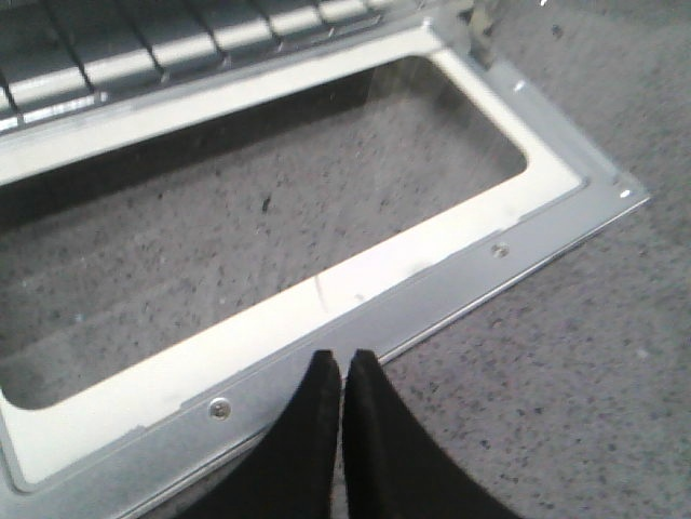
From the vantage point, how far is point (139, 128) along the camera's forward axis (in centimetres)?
21.8

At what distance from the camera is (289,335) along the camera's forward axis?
180 millimetres

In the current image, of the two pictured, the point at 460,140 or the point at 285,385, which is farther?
the point at 460,140

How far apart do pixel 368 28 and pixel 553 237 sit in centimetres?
14.1

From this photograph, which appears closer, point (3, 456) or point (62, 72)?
point (3, 456)

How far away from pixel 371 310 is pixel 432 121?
5.07 inches

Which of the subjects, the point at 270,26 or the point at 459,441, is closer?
the point at 459,441

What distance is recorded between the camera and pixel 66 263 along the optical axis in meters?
0.22

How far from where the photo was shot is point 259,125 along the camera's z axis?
0.28 metres

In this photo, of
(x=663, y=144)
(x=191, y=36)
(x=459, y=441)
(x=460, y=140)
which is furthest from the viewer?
(x=663, y=144)

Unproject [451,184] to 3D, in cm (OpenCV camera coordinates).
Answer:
(5.2, -2.6, 26.1)

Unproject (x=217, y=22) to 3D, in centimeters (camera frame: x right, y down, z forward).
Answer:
(-5.4, -9.1, 22.6)

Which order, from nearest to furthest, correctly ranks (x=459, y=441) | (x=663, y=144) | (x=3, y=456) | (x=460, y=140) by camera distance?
(x=3, y=456)
(x=459, y=441)
(x=460, y=140)
(x=663, y=144)

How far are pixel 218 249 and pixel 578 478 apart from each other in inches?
6.52

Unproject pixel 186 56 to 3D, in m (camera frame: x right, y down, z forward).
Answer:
(-0.067, -0.076, 0.225)

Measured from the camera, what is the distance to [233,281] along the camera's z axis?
0.730 ft

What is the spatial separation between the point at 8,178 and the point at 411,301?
155mm

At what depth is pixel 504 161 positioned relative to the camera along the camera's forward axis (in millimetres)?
243

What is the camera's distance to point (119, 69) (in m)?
0.21

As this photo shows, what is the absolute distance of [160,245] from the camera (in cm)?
23.0

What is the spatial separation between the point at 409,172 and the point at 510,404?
121 millimetres

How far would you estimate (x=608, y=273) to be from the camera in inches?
9.79

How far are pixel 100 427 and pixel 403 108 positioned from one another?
20.6 centimetres
